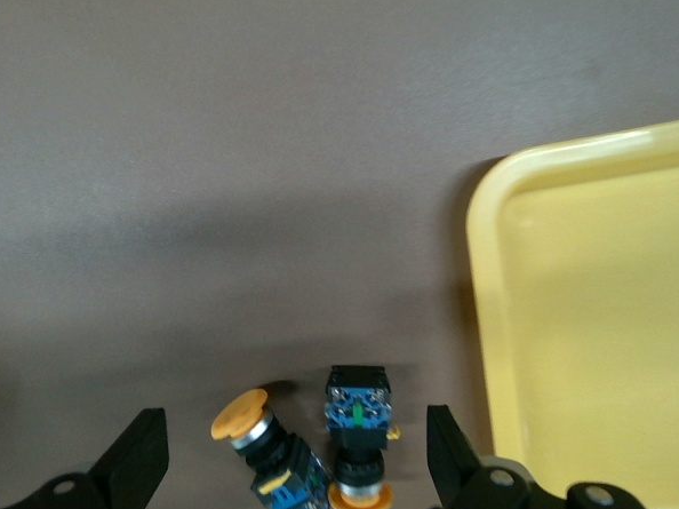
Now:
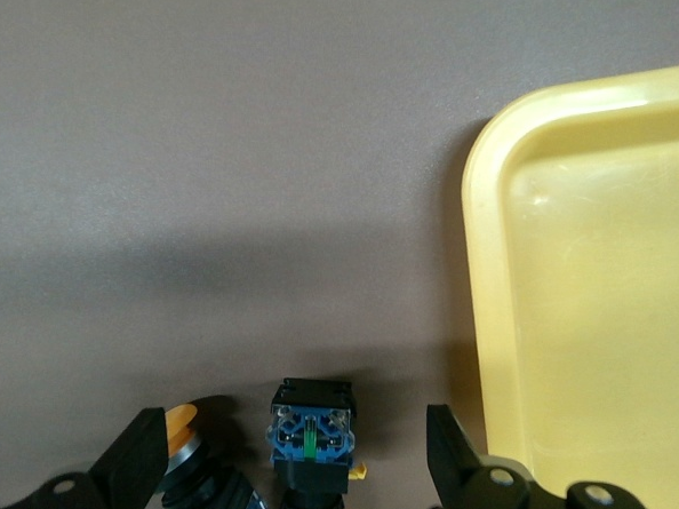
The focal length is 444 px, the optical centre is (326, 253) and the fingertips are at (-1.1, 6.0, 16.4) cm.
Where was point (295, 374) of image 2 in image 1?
[340, 362]
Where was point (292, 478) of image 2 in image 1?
[345, 440]
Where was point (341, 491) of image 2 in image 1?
[381, 448]
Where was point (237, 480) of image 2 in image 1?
[299, 444]
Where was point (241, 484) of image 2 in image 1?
[302, 446]
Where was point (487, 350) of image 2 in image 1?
[488, 342]
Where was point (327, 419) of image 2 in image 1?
[369, 396]
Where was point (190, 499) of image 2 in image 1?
[269, 459]
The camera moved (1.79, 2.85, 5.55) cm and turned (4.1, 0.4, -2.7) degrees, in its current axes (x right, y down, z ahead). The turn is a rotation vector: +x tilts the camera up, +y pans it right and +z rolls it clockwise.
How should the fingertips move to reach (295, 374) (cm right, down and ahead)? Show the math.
Match in image 1: (340, 362)
Lens distortion: small
Corrected for the turn = (340, 362) rotated by (-4.1, -0.4, 2.7) degrees = (331, 397)
Shift in x = 331 - 295 = 36 px
Pixels from centre = 331 - 326 = 5 px
Depth = (focal length · move right - pixels from centre · move ahead) / shift = (444 · 1.79 - 5 · 5.55) / 36 = (794.76 - 27.75) / 36 = 767.01 / 36 = 21.3 cm
Right of the camera = (x - centre x) · depth / focal length = (295 - 326) · 21.3 / 444 = -1.5 cm
Down from the camera = (y - centre y) · depth / focal length = (374 - 253) · 21.3 / 444 = 5.8 cm
From the fingertips = (right, down, depth) - fingertips = (-1.5, 5.8, 21.3) - (-1.1, 6.0, 16.4) = (-0.4, -0.2, 4.9) cm
Between the fingers? no
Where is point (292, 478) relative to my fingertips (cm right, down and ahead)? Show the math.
Match in image 1: (345, 440)
Lens distortion: small
Corrected for the turn = (345, 440) rotated by (-4.1, -0.4, 2.7) degrees = (333, 479)
Shift in x = 333 - 292 = 41 px
Pixels from centre = 333 - 326 = 7 px
Depth = (focal length · move right - pixels from centre · move ahead) / shift = (444 · 1.79 - 7 · 5.55) / 41 = (794.76 - 38.85) / 41 = 755.91 / 41 = 18.4 cm
Right of the camera = (x - centre x) · depth / focal length = (292 - 326) · 18.4 / 444 = -1.4 cm
Down from the camera = (y - centre y) · depth / focal length = (478 - 253) · 18.4 / 444 = 9.3 cm
From the fingertips = (right, down, depth) - fingertips = (-1.4, 9.3, 18.4) - (-1.1, 6.0, 16.4) = (-0.3, 3.3, 2.0) cm
Between the fingers? no
